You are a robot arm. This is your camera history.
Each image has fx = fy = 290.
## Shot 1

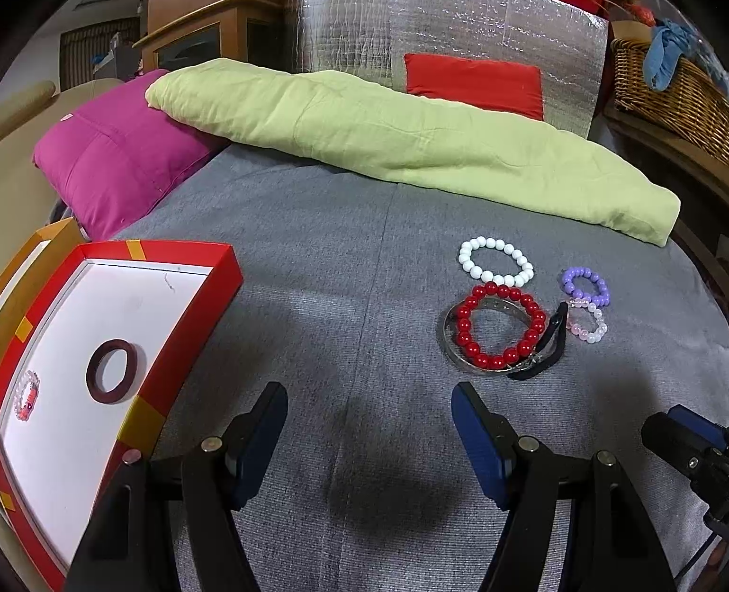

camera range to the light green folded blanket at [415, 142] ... 31 cm
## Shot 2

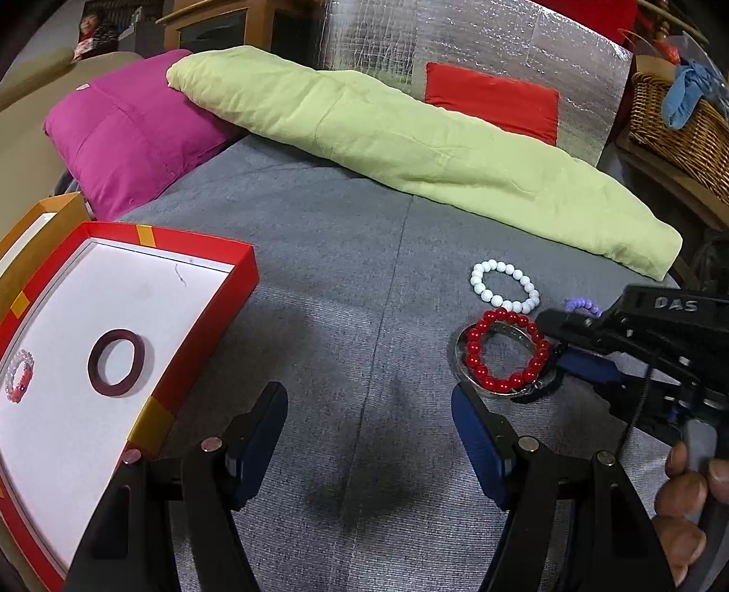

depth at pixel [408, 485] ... 12 cm
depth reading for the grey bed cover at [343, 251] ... 24 cm
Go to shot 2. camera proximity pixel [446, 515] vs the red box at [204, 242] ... pixel [446, 515]
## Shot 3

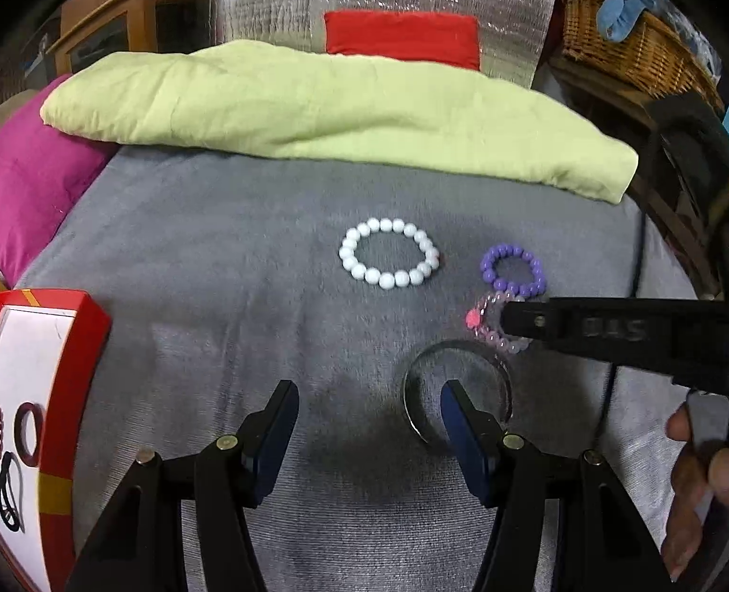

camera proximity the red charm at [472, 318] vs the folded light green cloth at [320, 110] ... the red charm
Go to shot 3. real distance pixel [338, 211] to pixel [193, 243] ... 12 cm
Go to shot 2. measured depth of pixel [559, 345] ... 16 cm
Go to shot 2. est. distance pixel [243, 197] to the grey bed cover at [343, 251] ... 15 cm
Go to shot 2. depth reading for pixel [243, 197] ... 30 cm
